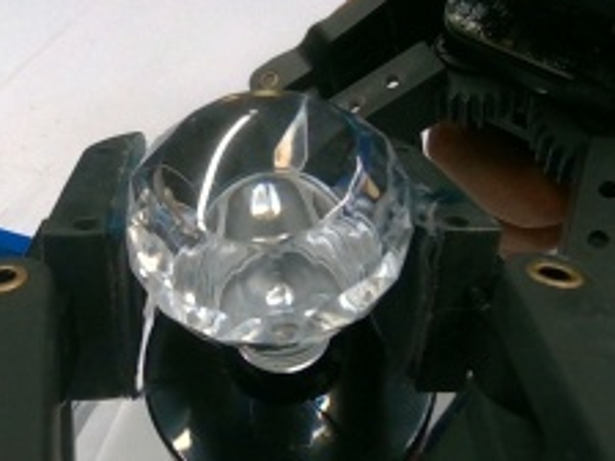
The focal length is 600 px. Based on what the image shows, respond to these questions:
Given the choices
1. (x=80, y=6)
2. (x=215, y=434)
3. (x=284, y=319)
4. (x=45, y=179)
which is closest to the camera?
(x=284, y=319)

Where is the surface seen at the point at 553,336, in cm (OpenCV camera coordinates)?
(2.6, 1.1, 6.8)

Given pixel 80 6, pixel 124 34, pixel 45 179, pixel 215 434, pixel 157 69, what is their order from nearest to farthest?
pixel 215 434
pixel 45 179
pixel 157 69
pixel 124 34
pixel 80 6

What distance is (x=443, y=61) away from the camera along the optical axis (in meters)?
0.143

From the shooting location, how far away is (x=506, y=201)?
162mm

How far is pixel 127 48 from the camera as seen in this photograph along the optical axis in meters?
0.383

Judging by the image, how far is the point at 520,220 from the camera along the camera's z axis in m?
0.161

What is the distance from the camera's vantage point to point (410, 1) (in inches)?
5.85

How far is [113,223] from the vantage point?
3.12 inches

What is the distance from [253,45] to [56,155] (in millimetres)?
156

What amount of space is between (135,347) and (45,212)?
8.45 inches

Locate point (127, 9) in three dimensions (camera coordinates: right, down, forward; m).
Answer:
(-0.133, -0.163, 0.423)

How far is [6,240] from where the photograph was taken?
239 millimetres

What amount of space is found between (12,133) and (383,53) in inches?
9.65

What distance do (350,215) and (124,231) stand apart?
0.103 feet

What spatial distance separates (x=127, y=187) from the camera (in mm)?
87

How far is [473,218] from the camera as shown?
8.4 centimetres

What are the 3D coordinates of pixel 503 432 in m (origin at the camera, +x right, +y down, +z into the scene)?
(0.023, 0.024, 0.075)

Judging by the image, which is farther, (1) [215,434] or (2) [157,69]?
(2) [157,69]

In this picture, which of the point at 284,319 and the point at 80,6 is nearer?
the point at 284,319

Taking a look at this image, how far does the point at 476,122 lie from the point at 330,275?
83 millimetres

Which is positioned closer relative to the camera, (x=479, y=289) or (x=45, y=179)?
(x=479, y=289)

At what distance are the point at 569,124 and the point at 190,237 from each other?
9.0cm
